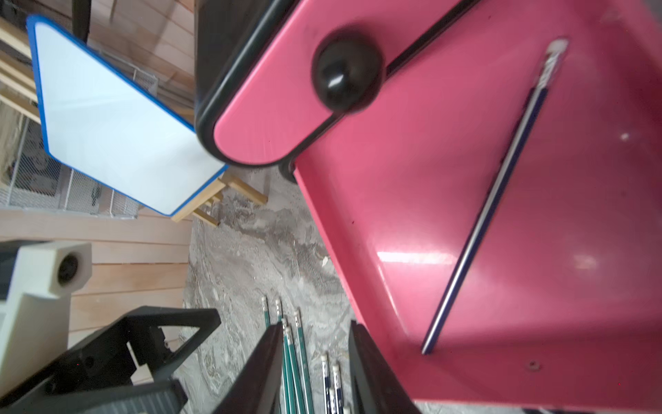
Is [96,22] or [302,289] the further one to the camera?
[96,22]

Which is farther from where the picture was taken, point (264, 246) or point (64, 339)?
point (264, 246)

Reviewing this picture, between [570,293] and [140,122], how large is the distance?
41.7cm

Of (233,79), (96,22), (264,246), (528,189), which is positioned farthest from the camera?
(96,22)

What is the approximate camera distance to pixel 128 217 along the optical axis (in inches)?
20.84

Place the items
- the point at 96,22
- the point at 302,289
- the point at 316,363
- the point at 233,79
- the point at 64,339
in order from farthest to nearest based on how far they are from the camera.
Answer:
the point at 96,22 > the point at 302,289 > the point at 316,363 > the point at 64,339 > the point at 233,79

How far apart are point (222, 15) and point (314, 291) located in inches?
10.67

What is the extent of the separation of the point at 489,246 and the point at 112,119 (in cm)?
41.3

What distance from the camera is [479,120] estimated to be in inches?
5.48

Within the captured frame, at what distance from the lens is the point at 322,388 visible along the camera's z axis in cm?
27.2

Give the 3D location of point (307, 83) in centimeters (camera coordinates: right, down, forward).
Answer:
(-0.6, -5.7, 11.8)

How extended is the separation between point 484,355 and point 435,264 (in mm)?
55

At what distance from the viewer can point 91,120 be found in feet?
0.99

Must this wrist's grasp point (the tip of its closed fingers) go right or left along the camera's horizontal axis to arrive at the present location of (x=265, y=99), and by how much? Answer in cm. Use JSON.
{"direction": "left", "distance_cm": 2.8}

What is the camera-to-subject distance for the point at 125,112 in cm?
27.8

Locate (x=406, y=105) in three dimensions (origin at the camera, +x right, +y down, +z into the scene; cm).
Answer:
(6.1, -6.4, 16.1)

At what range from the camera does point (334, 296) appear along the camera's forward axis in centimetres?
27.7

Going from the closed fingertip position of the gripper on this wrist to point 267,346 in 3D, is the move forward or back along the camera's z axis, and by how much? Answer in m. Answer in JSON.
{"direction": "back", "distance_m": 0.017}

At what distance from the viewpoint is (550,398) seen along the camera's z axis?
0.11 metres

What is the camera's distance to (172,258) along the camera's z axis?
64.4 centimetres

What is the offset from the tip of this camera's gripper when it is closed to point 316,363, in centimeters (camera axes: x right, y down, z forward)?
(-0.3, 13.1, 18.7)

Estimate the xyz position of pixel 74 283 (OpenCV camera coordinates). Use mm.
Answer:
(-158, 49, 151)

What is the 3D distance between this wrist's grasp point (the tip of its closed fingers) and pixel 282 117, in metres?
0.11

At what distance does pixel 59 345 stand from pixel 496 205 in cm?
28.7

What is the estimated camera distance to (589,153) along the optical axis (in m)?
0.12

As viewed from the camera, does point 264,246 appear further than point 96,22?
No

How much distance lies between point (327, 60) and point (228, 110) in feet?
0.20
